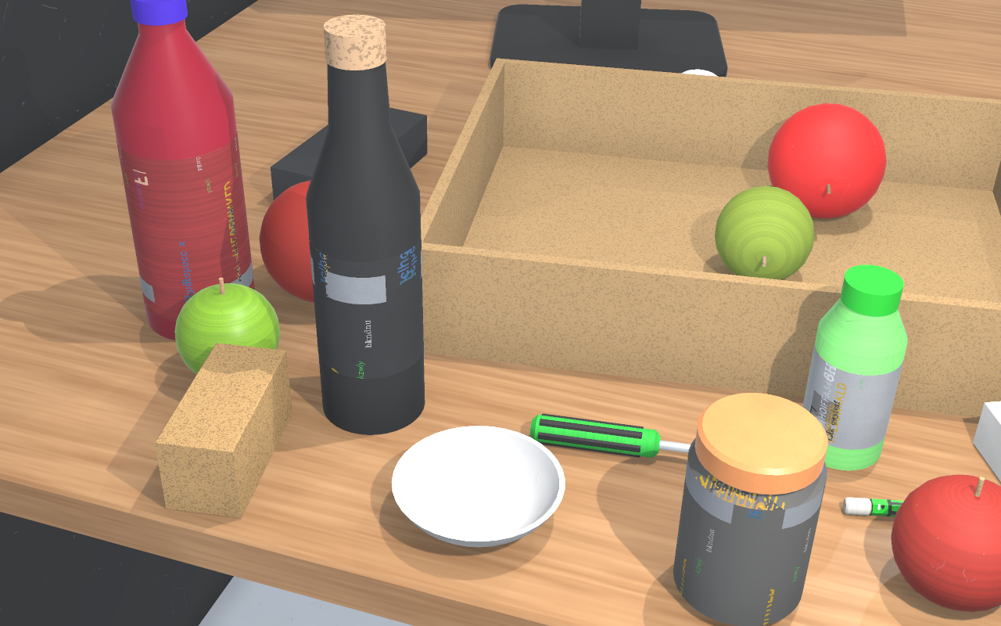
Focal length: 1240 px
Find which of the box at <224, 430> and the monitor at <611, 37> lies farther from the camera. It's the monitor.
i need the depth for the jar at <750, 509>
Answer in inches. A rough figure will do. I'd say 21 inches.
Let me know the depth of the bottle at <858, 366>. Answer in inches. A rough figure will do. I'd estimate 26 inches.
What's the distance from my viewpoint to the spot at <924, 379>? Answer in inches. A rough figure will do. Depth: 28 inches.
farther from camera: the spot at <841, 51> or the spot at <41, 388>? The spot at <841, 51> is farther.
